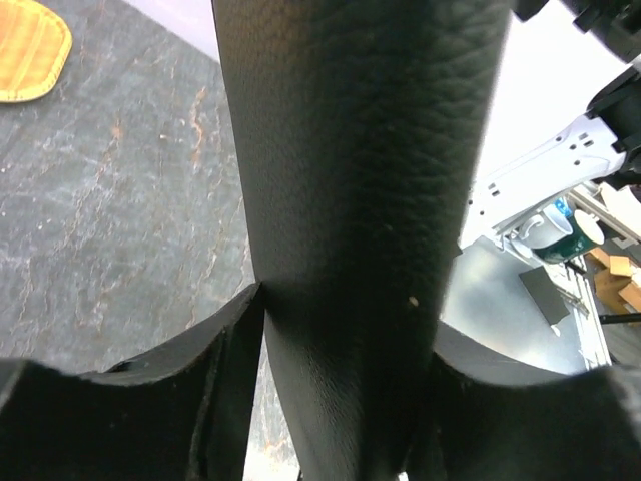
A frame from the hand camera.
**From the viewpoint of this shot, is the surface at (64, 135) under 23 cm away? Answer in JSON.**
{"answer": false}

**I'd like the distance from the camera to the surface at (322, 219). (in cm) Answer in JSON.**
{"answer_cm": 7.8}

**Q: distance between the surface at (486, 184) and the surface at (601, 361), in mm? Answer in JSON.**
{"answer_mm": 558}

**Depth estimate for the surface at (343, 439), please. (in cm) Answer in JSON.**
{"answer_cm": 9.9}

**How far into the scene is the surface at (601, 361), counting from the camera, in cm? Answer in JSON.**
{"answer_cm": 76.6}

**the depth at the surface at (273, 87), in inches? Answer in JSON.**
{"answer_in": 3.2}

